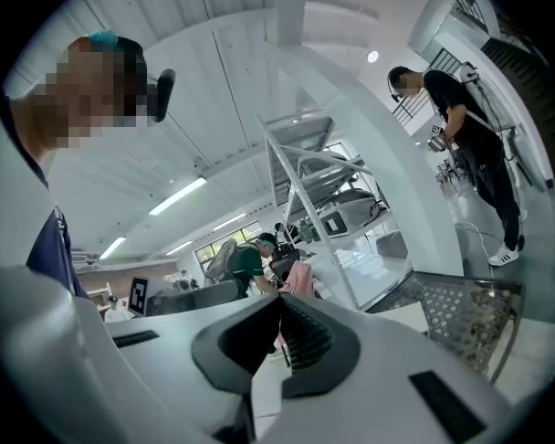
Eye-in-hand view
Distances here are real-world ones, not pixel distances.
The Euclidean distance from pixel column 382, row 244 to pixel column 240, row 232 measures 12.2 feet.
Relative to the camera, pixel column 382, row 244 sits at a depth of 3.4 feet.
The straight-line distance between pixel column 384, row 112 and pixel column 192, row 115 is 5.9 feet.
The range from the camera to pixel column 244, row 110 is 4.7 feet.
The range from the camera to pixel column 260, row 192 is 12.2 feet.
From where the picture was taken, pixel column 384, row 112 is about 1.7 feet away.
